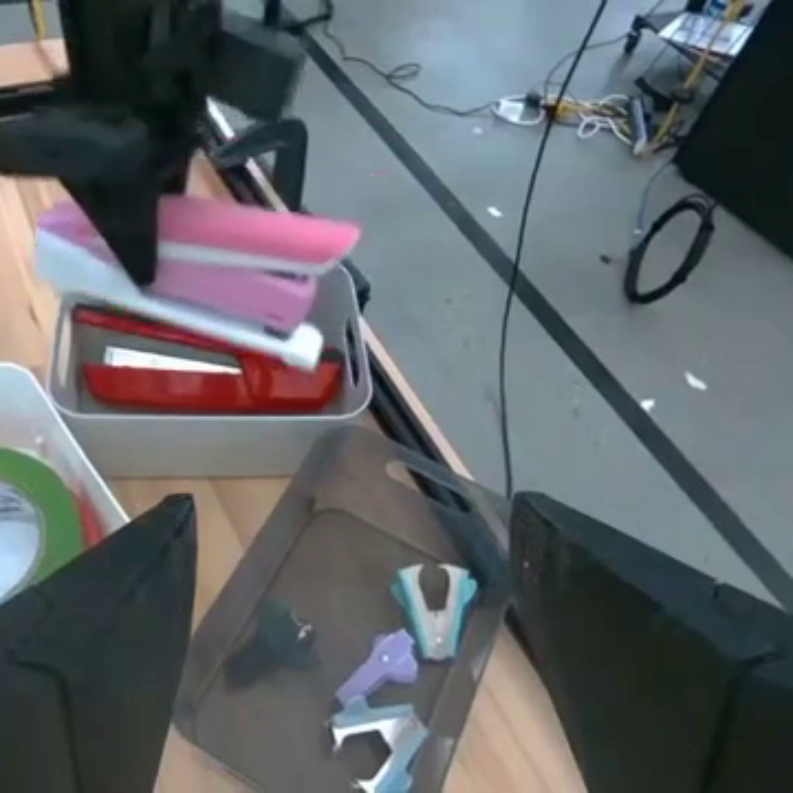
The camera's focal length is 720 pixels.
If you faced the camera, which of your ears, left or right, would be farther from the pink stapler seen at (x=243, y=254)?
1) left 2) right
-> 1
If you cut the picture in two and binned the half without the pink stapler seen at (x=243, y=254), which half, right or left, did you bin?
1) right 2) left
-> 1
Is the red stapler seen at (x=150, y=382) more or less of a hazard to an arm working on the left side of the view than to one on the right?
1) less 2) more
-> 2
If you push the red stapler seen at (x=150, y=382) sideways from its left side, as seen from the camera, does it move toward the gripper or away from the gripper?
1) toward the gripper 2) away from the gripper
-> 1
